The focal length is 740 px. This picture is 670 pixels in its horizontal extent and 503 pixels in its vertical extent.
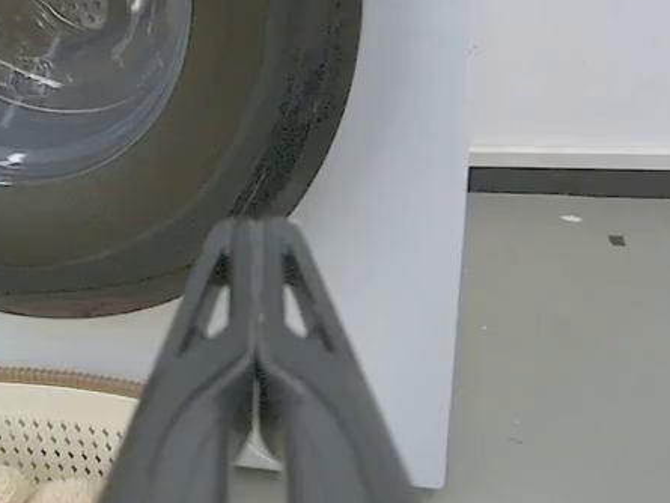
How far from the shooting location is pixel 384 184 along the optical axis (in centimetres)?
47.3

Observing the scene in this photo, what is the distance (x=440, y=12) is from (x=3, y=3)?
11.76 inches

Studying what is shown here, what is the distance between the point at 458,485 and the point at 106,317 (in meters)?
0.353

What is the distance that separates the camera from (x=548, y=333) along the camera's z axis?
85.4 centimetres

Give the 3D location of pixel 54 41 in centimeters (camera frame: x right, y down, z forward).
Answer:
(-19.4, -14.7, 48.5)

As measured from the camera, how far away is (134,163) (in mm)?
472

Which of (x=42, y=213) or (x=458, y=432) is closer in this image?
(x=42, y=213)

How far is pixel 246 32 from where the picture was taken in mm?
391

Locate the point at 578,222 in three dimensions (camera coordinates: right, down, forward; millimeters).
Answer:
(323, -41, 1026)

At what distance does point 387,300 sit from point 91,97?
255mm

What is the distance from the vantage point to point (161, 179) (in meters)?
0.462

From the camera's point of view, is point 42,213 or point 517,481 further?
point 517,481

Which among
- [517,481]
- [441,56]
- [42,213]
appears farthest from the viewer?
[517,481]

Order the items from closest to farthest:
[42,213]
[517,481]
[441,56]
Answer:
[441,56]
[42,213]
[517,481]

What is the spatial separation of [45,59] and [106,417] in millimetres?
293

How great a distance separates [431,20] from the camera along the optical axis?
1.330 feet

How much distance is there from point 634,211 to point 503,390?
39.4 cm

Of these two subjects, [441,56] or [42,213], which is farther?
[42,213]

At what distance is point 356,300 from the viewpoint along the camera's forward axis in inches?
20.98

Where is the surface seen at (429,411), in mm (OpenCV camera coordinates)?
(73, 125, 597)

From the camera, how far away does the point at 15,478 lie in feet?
1.759

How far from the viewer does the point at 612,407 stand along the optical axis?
30.22 inches

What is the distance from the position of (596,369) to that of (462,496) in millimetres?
221
